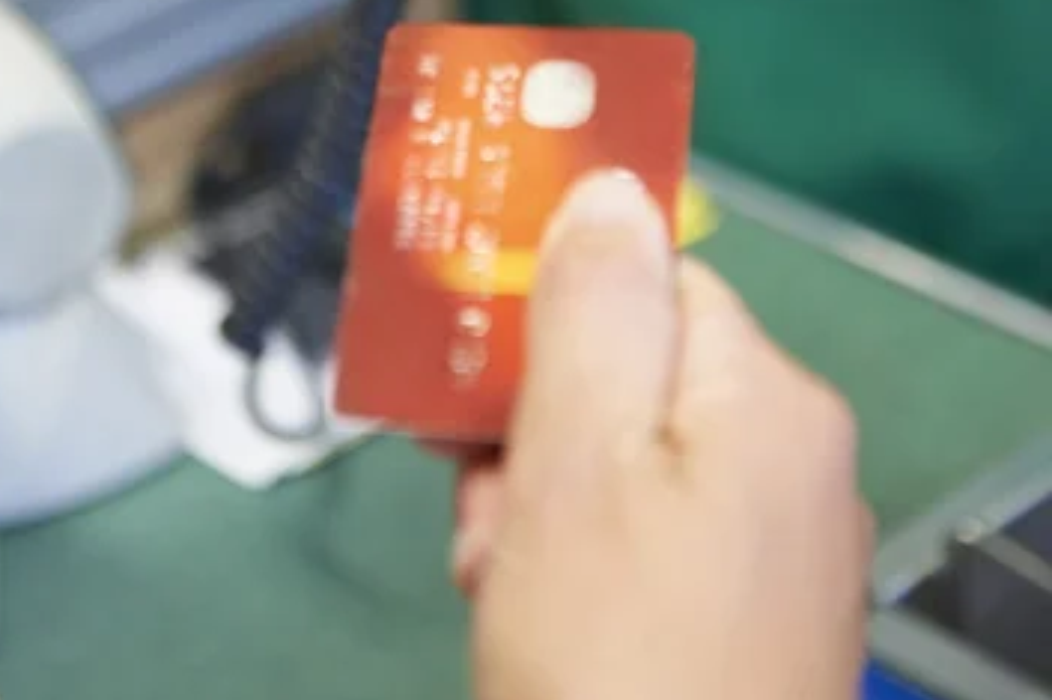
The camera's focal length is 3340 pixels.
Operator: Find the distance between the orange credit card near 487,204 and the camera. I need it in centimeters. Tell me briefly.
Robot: In this image, the depth of the orange credit card near 487,204 is roughly 71.2 cm.
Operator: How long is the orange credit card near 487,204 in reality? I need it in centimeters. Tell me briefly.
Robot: At its longest, the orange credit card near 487,204 measures roughly 9.6 cm.
